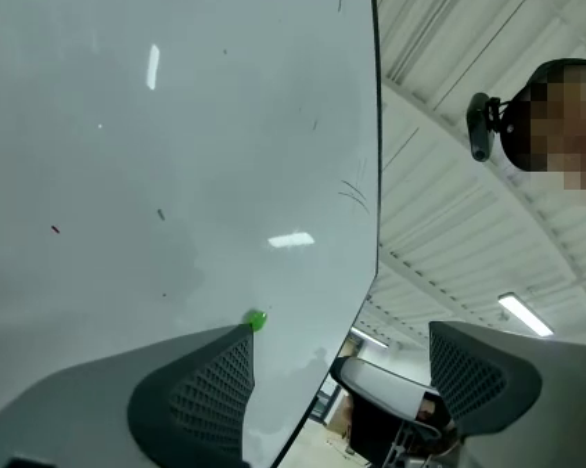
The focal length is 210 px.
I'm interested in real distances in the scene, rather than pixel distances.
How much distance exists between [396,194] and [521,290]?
6.678ft

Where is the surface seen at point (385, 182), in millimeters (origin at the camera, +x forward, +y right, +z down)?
(1852, 888, -513)

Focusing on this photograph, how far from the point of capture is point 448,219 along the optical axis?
1671 mm

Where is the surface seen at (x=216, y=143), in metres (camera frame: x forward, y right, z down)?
(0.169, -0.066, -0.074)

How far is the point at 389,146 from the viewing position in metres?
1.561

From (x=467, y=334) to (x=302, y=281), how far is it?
30.9 cm

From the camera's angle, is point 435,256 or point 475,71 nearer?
point 475,71

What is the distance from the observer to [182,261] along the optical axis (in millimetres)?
176

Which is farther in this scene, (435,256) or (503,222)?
(435,256)

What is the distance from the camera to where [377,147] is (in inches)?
18.53

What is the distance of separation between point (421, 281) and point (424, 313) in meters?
0.945

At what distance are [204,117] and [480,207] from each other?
2091 mm

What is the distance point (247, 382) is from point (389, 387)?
0.130 metres

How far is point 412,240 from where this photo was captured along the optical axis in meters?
2.173

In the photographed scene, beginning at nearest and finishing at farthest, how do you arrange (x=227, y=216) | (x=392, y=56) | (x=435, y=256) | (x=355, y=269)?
(x=227, y=216)
(x=355, y=269)
(x=392, y=56)
(x=435, y=256)

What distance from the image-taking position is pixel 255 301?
269 millimetres

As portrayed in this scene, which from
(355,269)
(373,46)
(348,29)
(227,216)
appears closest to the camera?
(227,216)

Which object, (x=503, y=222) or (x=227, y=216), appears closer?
(x=227, y=216)

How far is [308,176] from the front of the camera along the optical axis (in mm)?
283

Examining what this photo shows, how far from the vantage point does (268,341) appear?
317mm

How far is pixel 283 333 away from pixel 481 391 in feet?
1.122

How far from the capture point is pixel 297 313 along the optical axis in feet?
1.220

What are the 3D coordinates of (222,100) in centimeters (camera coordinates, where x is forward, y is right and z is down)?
(15.7, -6.3, -10.8)
